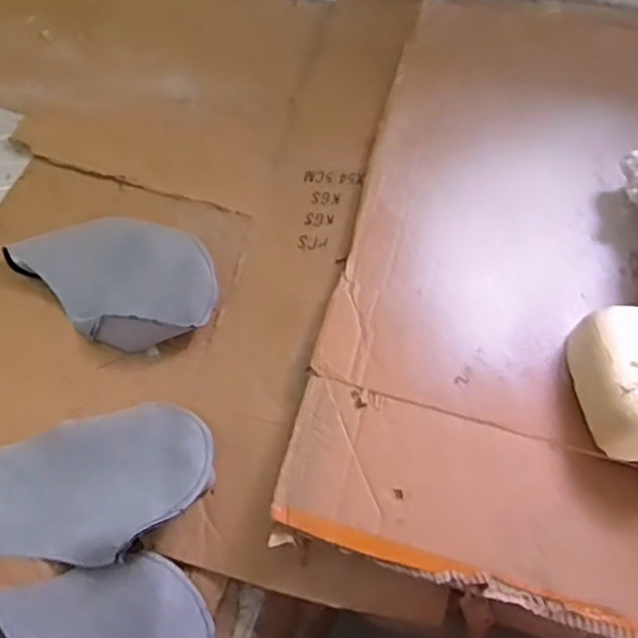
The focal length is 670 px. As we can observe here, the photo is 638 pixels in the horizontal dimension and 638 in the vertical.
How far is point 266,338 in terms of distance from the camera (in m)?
0.755

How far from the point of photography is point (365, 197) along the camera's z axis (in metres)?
0.813

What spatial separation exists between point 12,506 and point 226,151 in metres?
0.512

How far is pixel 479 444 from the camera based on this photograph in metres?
0.672

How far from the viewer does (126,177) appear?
0.850 m

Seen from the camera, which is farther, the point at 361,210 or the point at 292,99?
the point at 292,99

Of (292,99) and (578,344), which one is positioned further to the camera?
(292,99)

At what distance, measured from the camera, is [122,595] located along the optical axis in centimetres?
62.5

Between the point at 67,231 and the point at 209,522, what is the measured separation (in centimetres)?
35.9

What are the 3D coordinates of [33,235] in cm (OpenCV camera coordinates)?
(-34.1, -10.0, 77.1)

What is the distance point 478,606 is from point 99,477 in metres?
0.373

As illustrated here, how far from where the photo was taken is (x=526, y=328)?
2.388ft

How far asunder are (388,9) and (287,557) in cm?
78.8

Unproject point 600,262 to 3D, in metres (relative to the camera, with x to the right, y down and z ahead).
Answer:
(0.301, -0.063, 0.767)

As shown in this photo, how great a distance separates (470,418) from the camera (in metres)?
0.682

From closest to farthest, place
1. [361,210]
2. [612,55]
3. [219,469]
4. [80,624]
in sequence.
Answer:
[80,624], [219,469], [361,210], [612,55]

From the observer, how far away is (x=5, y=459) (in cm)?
68.8

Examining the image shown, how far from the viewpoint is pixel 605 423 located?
2.121 ft

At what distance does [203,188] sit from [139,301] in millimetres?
198

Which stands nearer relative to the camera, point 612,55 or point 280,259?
point 280,259

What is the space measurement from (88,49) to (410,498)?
772 mm

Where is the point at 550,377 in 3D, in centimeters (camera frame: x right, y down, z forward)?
(22.5, 5.5, 70.3)

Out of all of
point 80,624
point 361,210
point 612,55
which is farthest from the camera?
point 612,55
